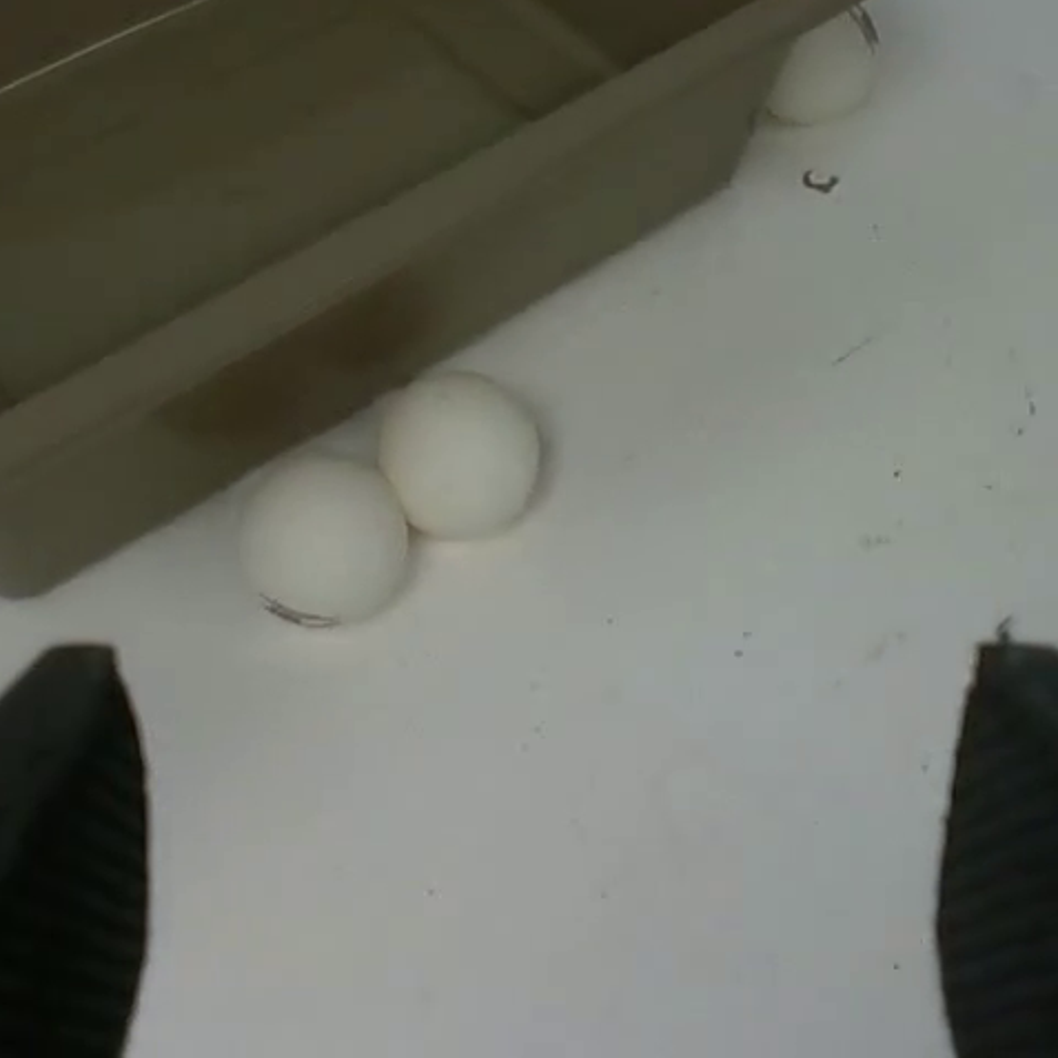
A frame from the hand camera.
To bring the rectangular taupe plastic bin seen at (114,85) to the middle of the view, should the image content be dragged left or right?
a: left b: right
b
Which of the ball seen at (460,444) or the rectangular taupe plastic bin seen at (114,85) would need the larger backdrop to be photographed in full?
a: the rectangular taupe plastic bin b: the ball
a
